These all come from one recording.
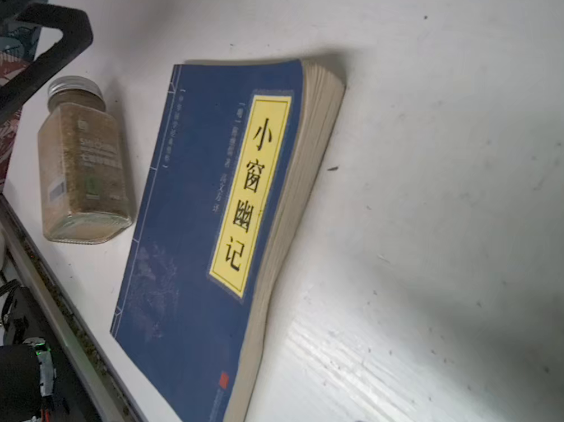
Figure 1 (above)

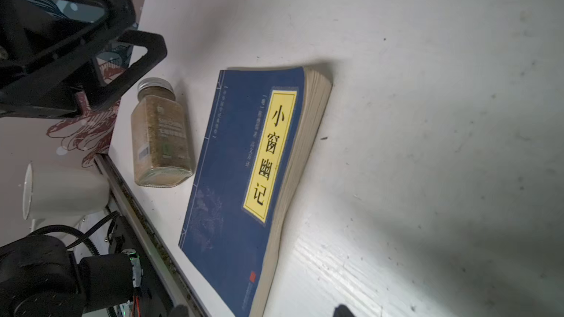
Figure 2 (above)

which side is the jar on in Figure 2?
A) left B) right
A)
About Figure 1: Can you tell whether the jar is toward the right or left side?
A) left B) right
A)
